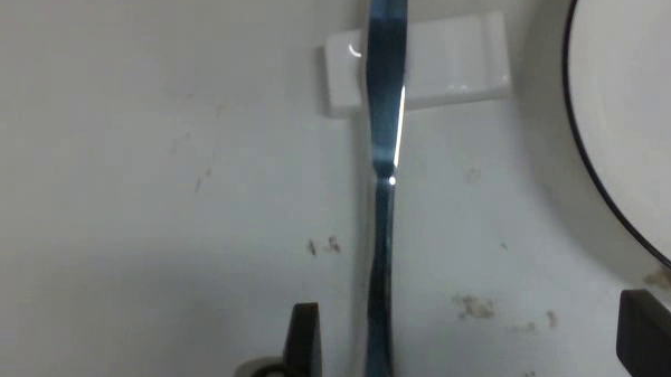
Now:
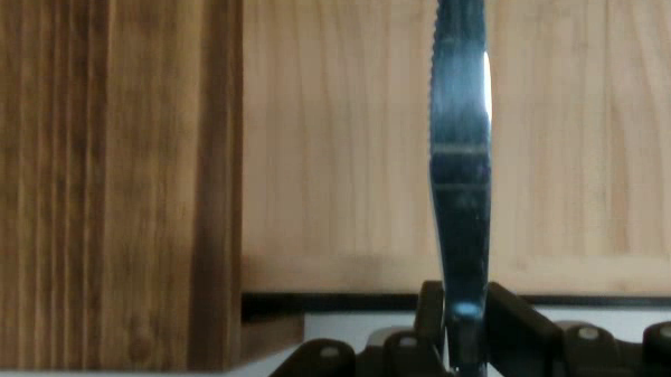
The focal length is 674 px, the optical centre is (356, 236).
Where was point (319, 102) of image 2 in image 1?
out of view
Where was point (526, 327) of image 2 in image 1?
moved
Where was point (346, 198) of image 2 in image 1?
out of view
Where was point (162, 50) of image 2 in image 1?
out of view
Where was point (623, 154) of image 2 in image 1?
out of view
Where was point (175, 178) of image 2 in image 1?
out of view
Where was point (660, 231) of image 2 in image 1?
out of view
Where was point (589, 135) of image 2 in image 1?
out of view
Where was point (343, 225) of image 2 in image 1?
out of view
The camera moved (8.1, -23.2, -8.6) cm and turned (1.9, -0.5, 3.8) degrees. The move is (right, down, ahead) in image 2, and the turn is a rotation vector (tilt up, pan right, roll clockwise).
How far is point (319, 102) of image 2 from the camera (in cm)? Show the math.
In image 1: out of view, so can't triangulate
Depth by eye ≈ 36.5 cm
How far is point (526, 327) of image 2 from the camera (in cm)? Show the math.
In image 1: it moved, so can't triangulate
Depth by eye ≈ 16.1 cm
